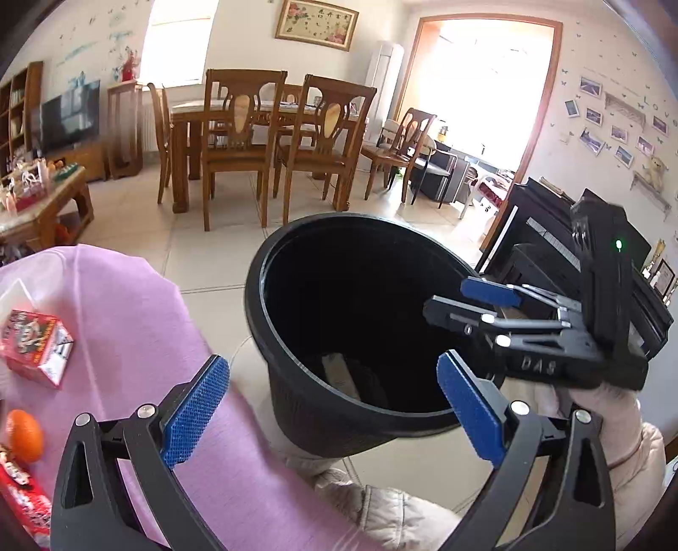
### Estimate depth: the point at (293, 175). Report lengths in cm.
243.6 cm

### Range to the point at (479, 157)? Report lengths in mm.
2782 mm

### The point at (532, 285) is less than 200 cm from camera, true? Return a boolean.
true

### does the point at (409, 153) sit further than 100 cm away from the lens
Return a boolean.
true

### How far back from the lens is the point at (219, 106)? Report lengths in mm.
1065 mm

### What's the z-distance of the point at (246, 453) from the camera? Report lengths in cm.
11.7 cm

